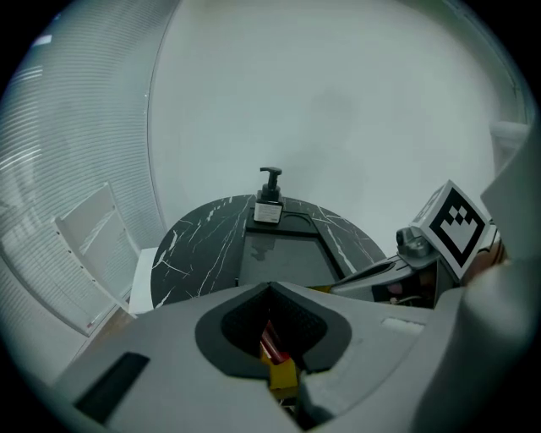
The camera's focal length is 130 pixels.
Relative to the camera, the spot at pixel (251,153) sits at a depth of 75.8 centimeters.
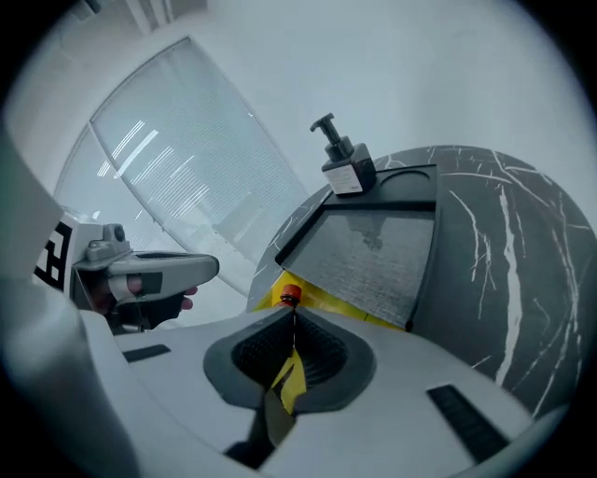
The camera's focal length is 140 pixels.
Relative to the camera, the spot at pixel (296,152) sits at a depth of 106.4 centimeters.
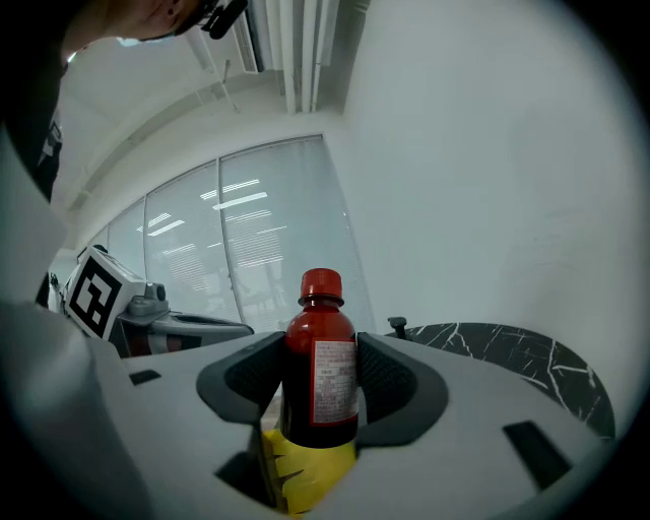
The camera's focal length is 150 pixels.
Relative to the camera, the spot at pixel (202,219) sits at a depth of 121.2 centimeters.
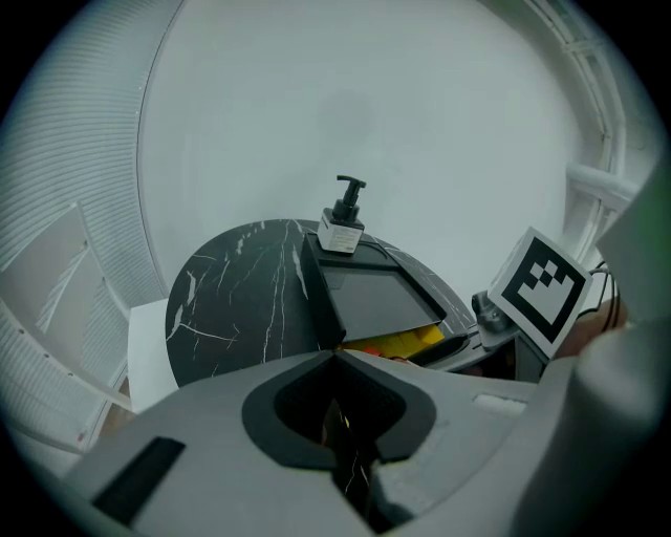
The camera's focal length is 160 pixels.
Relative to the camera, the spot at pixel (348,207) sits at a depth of 27.2 centimeters.
